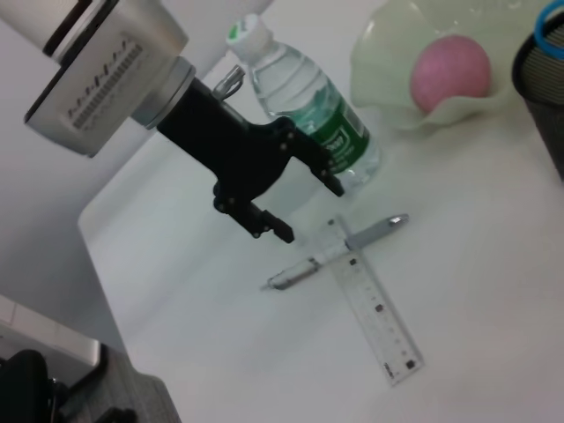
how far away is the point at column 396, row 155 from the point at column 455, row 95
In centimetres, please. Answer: 7.8 centimeters.
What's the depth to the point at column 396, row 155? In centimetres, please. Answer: 48.7 centimeters.
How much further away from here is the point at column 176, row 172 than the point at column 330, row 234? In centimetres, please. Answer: 25.2 centimeters.
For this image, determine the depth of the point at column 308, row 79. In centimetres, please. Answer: 43.0 centimeters.
